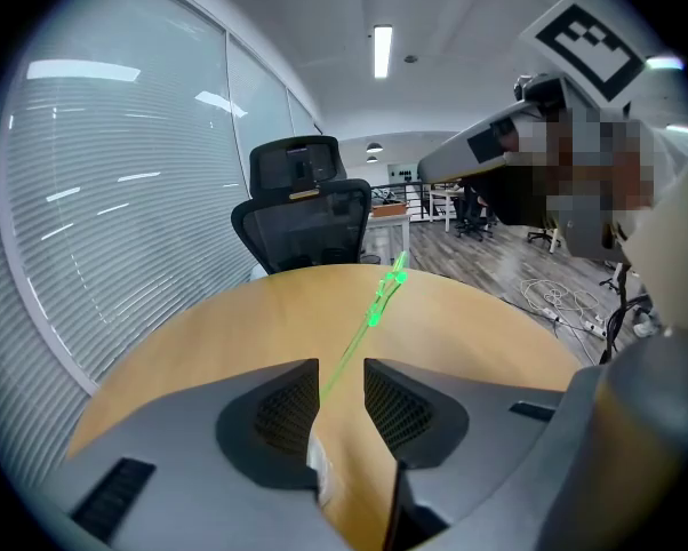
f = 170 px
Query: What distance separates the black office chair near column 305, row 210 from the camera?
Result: 581 mm.
